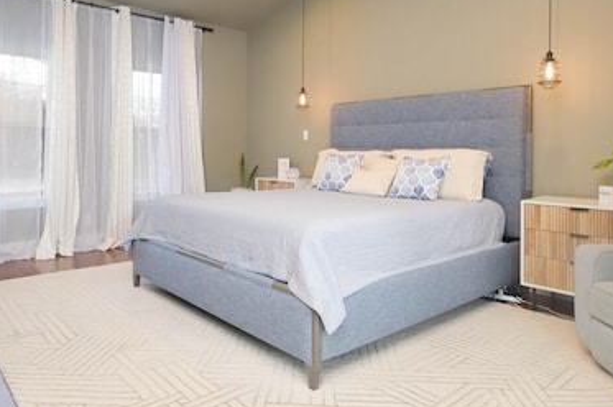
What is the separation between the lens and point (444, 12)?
423 cm

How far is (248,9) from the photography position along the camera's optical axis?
18.8 ft

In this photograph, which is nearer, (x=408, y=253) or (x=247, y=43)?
(x=408, y=253)

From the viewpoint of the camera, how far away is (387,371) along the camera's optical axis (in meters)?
2.57

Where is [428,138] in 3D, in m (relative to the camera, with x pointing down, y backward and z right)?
(-0.60, -4.32, 1.11)

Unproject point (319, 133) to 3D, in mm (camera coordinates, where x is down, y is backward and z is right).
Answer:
(-832, -5552, 155)

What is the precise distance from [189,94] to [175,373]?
3.93 metres

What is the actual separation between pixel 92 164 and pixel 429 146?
348cm

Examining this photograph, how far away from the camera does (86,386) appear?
2.39 meters

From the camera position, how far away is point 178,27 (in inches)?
219

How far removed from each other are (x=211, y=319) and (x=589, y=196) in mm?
2923

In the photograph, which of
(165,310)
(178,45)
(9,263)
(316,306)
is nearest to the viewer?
(316,306)

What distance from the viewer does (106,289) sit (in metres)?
3.86

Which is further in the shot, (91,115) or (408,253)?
(91,115)

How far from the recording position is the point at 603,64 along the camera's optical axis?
343 cm

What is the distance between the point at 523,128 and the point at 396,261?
1816 millimetres

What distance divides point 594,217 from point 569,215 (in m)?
0.15

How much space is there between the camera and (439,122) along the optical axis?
4.24m

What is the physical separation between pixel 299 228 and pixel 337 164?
1976 mm

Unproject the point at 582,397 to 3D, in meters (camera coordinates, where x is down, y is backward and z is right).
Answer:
(0.86, -2.28, 1.25)

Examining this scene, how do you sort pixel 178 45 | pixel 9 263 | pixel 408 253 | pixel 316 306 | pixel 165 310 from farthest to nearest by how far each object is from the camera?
pixel 178 45 > pixel 9 263 > pixel 165 310 > pixel 408 253 > pixel 316 306

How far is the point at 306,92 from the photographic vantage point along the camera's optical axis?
5604 millimetres

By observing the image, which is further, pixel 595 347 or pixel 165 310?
pixel 165 310
